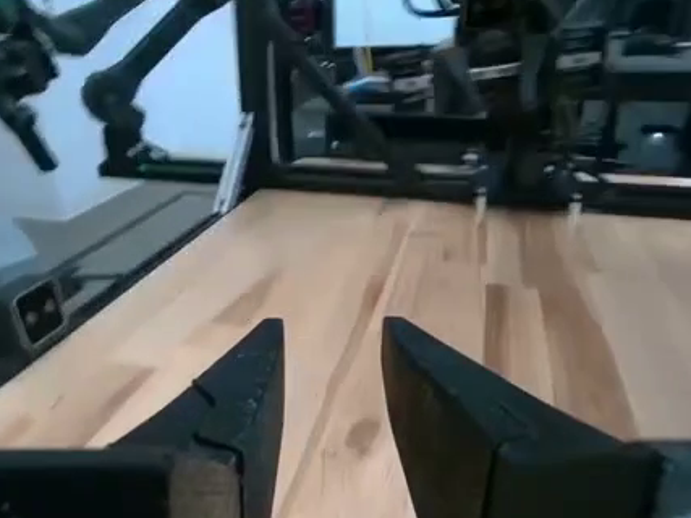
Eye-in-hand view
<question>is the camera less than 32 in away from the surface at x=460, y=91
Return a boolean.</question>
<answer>true</answer>
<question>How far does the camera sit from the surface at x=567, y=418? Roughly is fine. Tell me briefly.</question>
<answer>The range from the camera to the surface at x=567, y=418 is 3 in.</answer>
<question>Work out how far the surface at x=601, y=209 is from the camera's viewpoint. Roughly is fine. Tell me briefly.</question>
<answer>Relative to the camera, the surface at x=601, y=209 sits at a depth of 27 in.</answer>
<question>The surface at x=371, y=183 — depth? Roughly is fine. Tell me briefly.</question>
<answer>From the lens, the surface at x=371, y=183 is about 29 in away.</answer>
